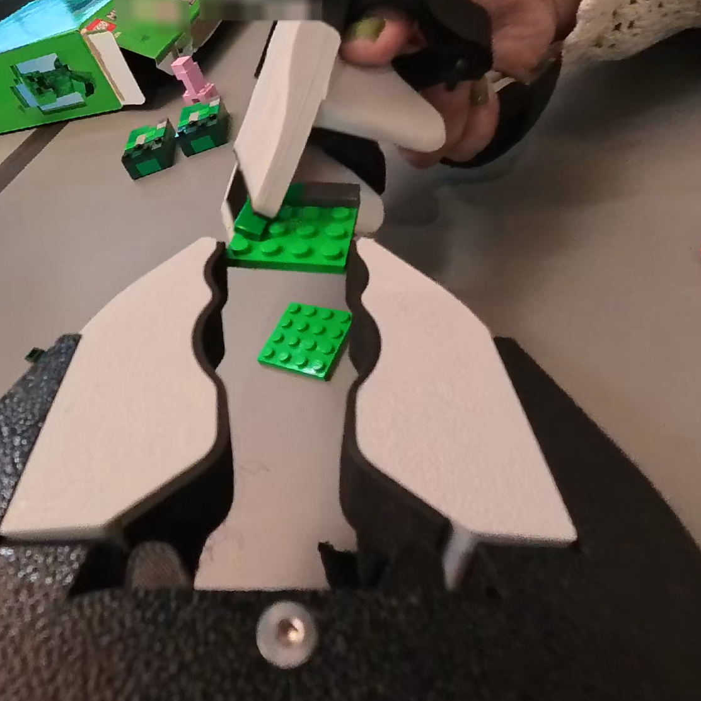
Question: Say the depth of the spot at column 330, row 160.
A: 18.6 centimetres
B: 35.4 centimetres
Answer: A

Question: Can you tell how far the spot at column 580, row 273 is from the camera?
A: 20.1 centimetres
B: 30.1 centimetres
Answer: A

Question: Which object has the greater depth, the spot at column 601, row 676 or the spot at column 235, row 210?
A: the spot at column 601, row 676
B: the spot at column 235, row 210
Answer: B

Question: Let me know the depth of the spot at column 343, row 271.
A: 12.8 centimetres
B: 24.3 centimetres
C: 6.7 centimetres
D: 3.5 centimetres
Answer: A

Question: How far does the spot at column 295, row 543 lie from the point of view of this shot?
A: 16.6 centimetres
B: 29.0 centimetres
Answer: A

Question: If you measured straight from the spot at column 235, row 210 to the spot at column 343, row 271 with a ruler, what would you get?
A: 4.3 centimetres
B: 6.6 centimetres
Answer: A

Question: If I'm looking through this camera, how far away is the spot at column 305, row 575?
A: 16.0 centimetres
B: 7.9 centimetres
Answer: A

